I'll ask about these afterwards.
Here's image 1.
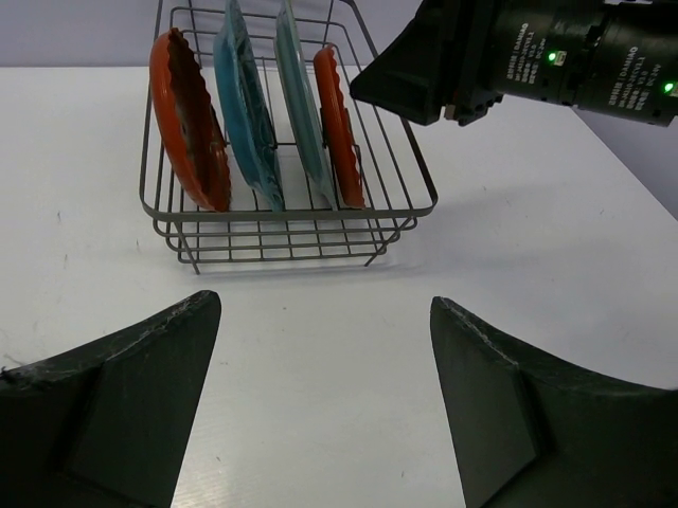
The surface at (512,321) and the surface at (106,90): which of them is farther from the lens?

The surface at (106,90)

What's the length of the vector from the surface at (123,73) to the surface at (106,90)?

44 millimetres

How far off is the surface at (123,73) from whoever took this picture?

562 millimetres

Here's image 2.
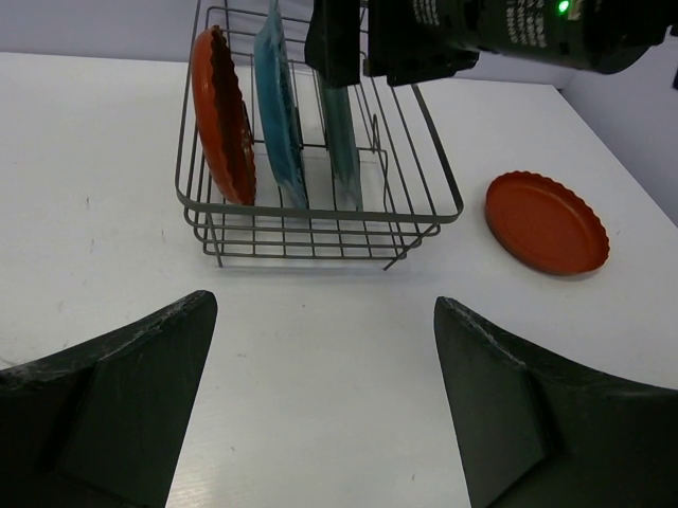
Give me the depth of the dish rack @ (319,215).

338 millimetres

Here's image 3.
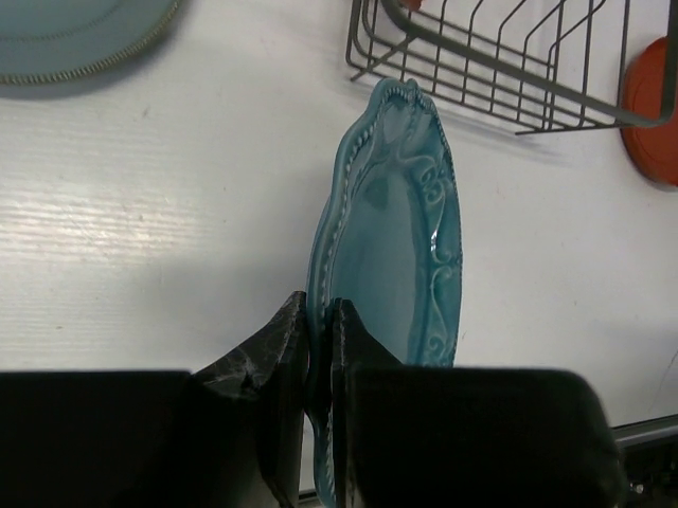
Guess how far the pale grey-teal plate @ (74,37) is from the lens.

244 millimetres

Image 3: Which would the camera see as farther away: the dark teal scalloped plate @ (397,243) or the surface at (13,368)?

The surface at (13,368)

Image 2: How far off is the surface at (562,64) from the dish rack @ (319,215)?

212 millimetres

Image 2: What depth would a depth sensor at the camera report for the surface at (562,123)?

741 millimetres

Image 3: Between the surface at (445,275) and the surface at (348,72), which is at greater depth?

The surface at (348,72)

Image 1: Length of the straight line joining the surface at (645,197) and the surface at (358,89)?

561 millimetres

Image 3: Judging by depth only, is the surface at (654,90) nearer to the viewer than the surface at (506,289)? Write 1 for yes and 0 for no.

0

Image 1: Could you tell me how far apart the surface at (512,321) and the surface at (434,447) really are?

170 millimetres

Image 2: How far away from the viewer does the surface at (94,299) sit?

365 millimetres

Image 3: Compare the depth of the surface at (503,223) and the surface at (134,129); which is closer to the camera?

The surface at (134,129)

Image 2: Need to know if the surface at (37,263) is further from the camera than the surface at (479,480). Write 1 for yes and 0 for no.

1

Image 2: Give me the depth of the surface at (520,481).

77 millimetres

